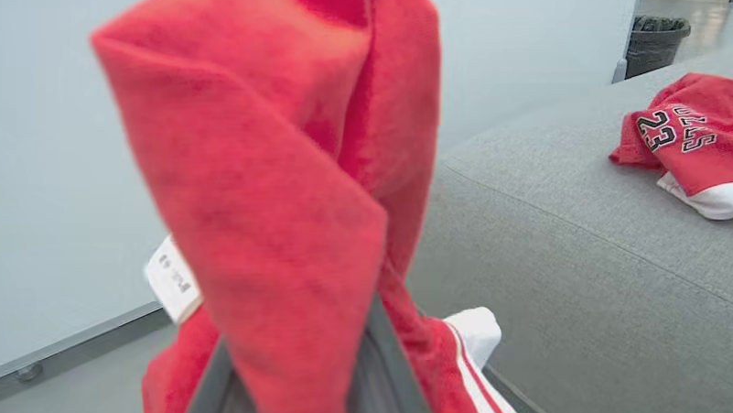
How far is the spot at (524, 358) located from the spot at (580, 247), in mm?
147 millimeters
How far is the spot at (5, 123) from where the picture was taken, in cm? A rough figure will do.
50 centimeters
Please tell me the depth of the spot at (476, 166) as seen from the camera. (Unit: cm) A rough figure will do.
57 centimeters
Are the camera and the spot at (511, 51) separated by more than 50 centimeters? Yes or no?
yes
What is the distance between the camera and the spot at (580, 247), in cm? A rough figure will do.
46 centimeters
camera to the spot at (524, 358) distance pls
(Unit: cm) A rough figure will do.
52 centimeters
